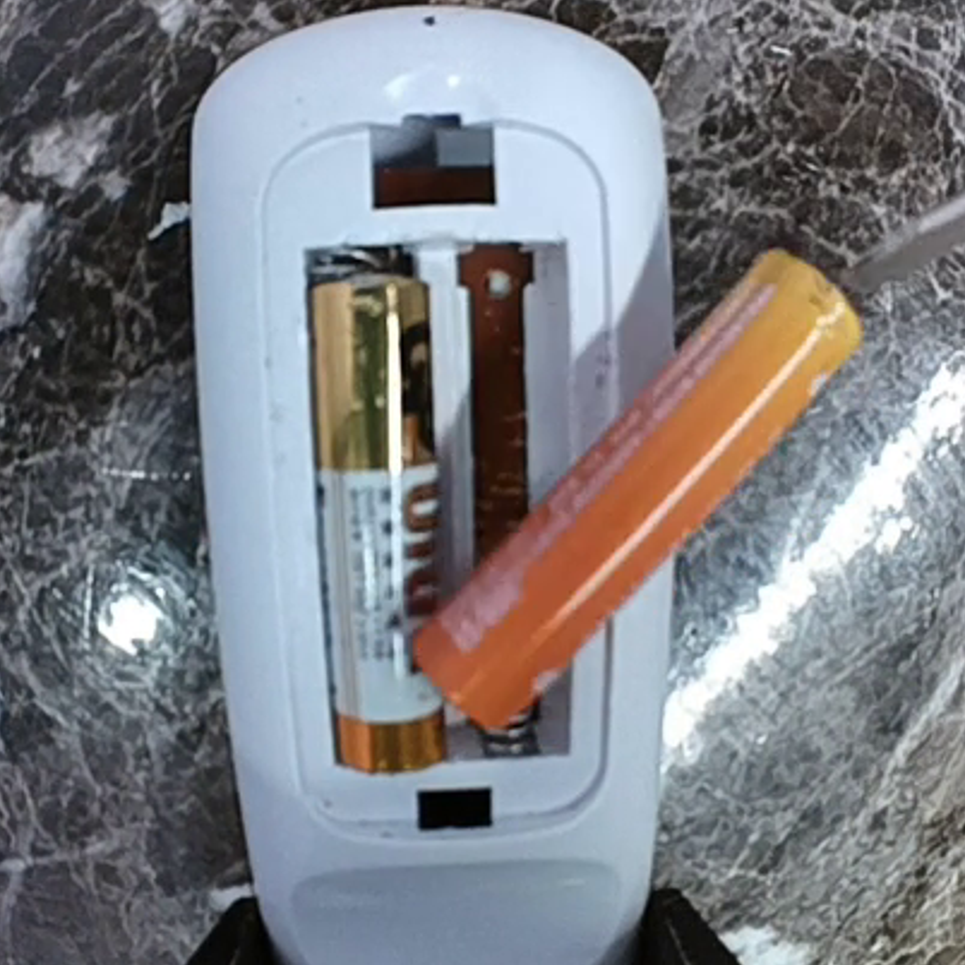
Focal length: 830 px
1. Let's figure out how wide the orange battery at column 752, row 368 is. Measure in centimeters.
Approximately 1.0 cm.
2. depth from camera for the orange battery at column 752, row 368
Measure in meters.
Approximately 0.058 m.
